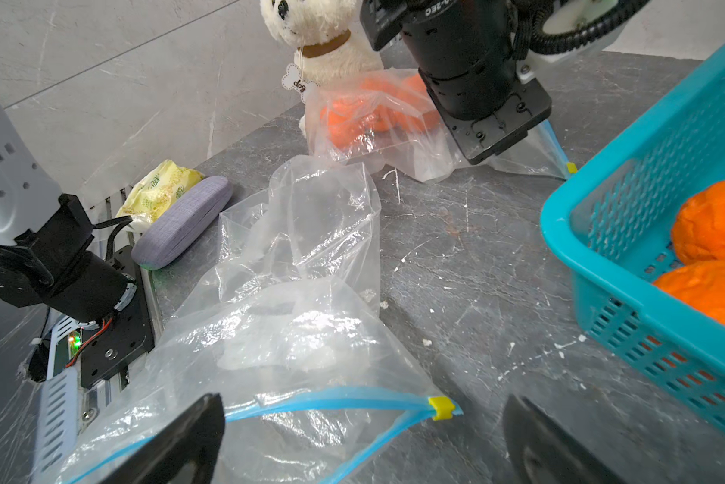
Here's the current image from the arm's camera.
Taking image rows numbered from the bottom, is the row of the plush dog near 309,12 minus the row of the orange near 711,233 negative or positive? Positive
Imagine showing someone this image flipped left-to-right; which object would they see farther right, the plush dog near 309,12 or the orange near 711,233? The plush dog
After rotating the photo 90 degrees counterclockwise, is the plush dog near 309,12 higher or lower than the orange near 711,233? Lower
Calling sorted(objects, key=lambda o: o.y) on pixel coordinates with y pointing down, which is first, the plush dog near 309,12 or the orange near 711,233? The plush dog
